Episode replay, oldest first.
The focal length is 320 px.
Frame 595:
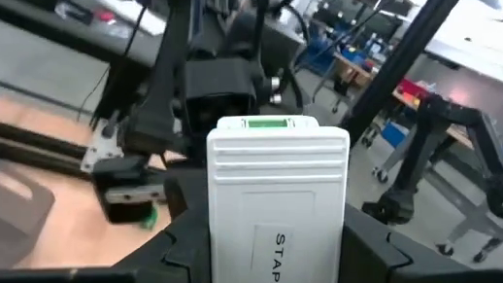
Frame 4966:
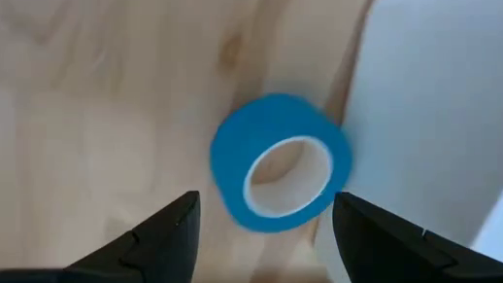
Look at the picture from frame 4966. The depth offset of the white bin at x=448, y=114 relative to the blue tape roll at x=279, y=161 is -5.9 cm.
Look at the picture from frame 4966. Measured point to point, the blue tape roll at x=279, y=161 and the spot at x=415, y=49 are 7.9 cm apart.
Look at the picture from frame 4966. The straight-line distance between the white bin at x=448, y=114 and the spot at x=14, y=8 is 14.4 cm.
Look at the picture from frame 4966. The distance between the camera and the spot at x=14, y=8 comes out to 9.5 cm.
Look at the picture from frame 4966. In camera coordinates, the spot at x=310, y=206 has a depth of 15.9 cm.
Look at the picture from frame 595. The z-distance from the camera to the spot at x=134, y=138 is 53.3 cm.
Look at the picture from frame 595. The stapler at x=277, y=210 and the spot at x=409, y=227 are 349.8 cm apart.
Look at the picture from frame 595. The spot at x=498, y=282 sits 3.9 cm from the camera.
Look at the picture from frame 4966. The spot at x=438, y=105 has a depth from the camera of 11.0 cm.
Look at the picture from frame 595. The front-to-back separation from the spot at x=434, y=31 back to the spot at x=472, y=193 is 292.8 cm.
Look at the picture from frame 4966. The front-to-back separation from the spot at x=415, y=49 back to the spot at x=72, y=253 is 3.5 cm.
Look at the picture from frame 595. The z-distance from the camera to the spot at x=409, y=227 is 311.6 cm.
